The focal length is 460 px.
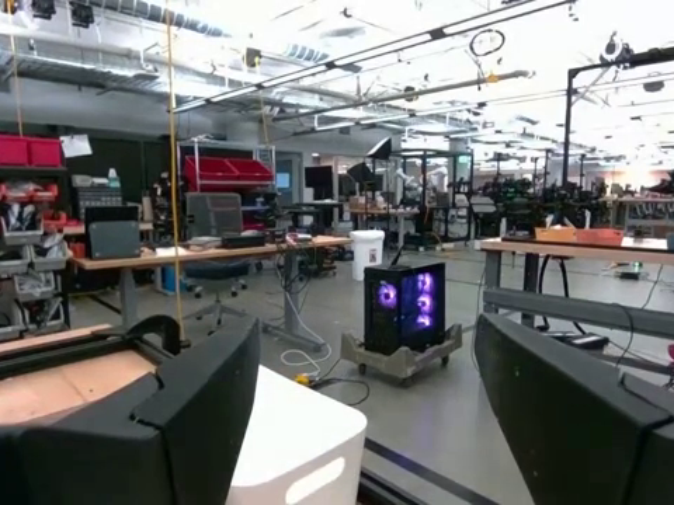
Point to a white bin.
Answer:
(292, 449)

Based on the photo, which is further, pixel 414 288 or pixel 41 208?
pixel 414 288

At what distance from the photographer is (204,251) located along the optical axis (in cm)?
224.0

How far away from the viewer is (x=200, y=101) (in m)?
4.660

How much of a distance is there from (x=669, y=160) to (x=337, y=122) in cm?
333.7

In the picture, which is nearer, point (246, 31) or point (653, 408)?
point (653, 408)

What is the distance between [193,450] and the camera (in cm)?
6.6

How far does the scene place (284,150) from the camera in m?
4.976

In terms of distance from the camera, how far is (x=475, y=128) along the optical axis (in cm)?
514.4

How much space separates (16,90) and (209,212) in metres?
2.667

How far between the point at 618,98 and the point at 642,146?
0.537m

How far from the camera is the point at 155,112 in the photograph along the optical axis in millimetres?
4432

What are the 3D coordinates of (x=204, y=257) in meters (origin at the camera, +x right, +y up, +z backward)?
(-0.641, -0.023, -2.171)

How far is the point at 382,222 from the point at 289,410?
458.1 cm

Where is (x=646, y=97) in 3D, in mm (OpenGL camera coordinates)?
(2896, 1455, -4328)

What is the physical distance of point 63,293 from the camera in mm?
1726

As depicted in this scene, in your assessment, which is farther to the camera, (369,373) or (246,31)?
(246,31)

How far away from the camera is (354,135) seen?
521.0 centimetres
